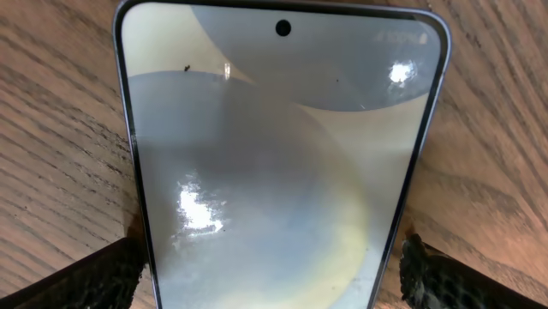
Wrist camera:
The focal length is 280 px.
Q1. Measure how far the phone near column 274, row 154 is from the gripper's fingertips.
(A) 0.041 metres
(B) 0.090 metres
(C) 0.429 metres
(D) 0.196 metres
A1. (A)

